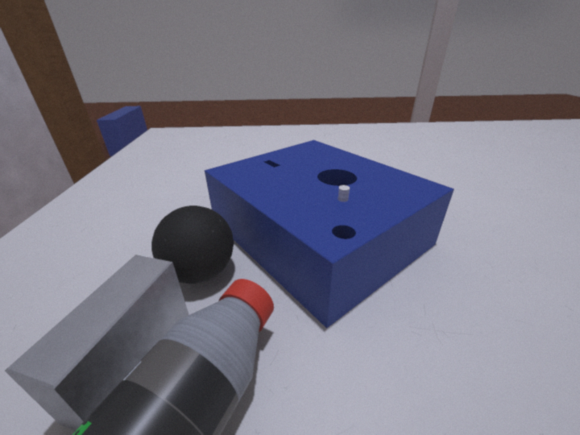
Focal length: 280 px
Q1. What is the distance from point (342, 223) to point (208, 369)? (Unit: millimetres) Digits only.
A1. 110

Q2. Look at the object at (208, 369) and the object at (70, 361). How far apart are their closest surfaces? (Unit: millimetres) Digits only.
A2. 8

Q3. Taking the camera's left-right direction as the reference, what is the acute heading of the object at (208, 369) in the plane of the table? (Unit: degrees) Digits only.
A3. 65

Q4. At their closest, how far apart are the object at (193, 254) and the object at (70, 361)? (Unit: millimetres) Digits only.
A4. 11

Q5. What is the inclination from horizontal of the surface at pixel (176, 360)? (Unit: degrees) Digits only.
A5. 3

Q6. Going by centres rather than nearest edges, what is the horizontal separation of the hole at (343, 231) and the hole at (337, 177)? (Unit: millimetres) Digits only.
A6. 79

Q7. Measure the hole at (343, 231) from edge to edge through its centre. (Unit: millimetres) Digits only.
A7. 15

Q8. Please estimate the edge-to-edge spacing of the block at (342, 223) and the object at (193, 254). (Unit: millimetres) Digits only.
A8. 12

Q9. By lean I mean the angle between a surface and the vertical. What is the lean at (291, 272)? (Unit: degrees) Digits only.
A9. 0

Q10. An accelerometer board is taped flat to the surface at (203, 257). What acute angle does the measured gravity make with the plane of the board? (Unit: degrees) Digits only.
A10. 15

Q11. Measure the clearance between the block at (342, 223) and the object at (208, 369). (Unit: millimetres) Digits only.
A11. 26

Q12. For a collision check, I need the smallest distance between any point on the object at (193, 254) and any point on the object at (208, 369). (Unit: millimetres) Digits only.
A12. 24

